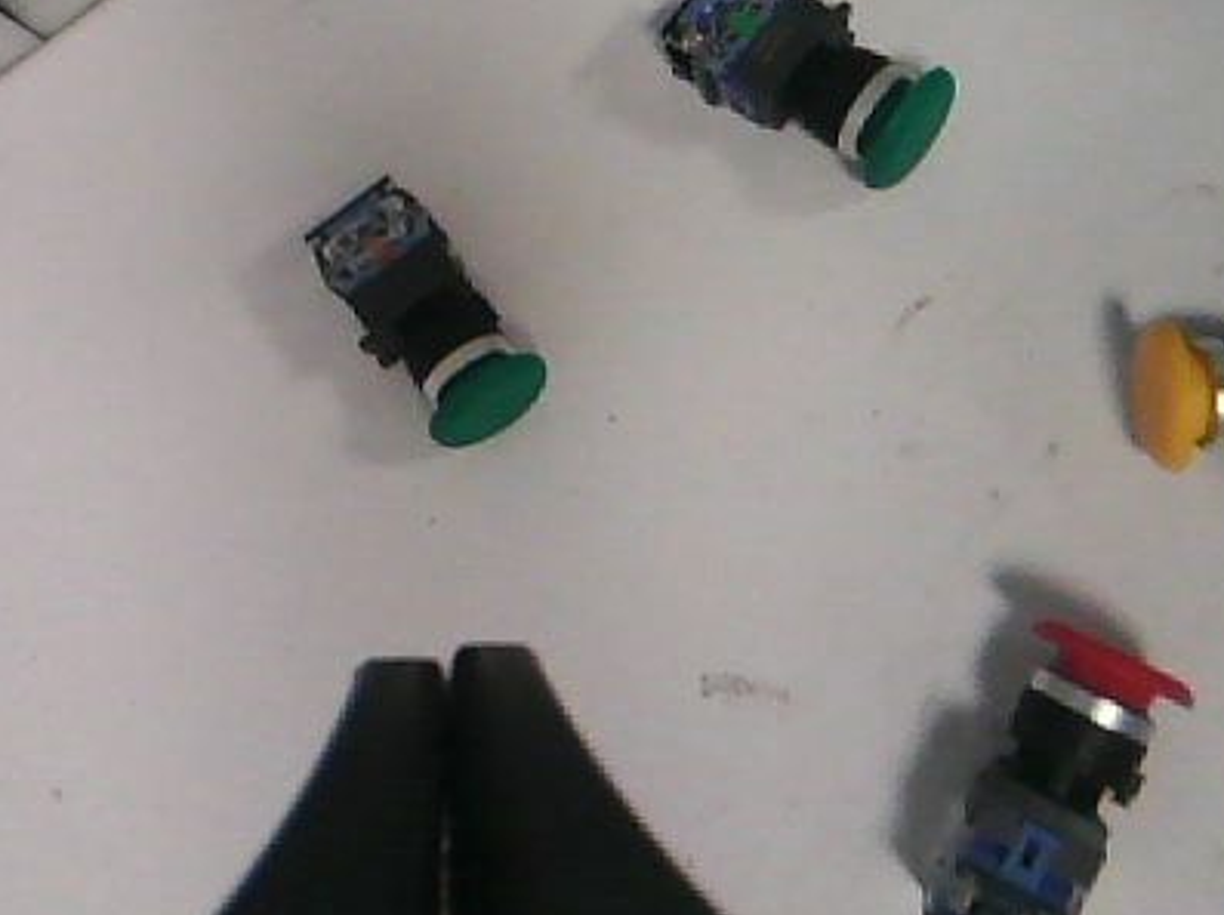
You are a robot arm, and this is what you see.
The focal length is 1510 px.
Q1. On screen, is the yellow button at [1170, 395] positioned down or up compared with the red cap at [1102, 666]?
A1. up

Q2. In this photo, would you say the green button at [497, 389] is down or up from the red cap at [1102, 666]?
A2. up

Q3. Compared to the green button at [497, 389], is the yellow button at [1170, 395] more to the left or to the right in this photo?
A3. right

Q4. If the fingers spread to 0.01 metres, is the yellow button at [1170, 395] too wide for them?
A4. yes

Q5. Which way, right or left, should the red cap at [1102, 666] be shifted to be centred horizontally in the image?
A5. left

